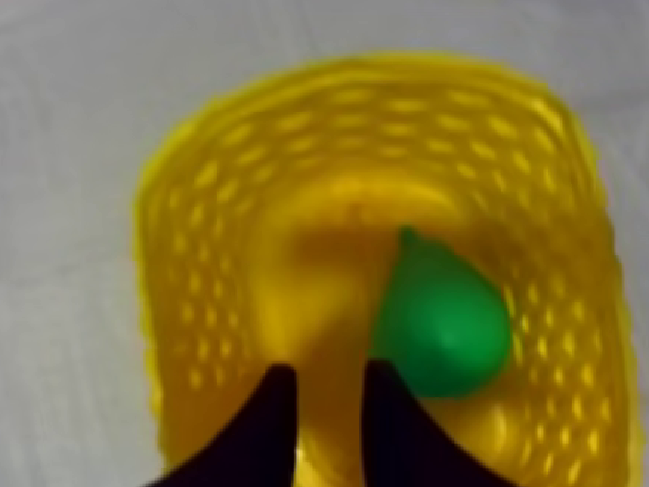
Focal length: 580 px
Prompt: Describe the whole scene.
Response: A yellow basket with perforated sides sits on a pale, whitish surface, seen from above. Inside it is a smooth green pear-shaped object, toward the right side. Two dark gripper fingers reach in from the bottom edge of the slightly blurry photo.

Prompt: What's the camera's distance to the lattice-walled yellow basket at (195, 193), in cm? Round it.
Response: 23 cm

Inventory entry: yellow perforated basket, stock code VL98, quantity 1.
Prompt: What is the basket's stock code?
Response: The basket's stock code is VL98.

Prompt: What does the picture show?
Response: The picture shows a green pear-shaped object in a yellow perforated basket, with dark gripper fingers in the foreground.

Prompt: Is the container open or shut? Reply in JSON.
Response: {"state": "open"}

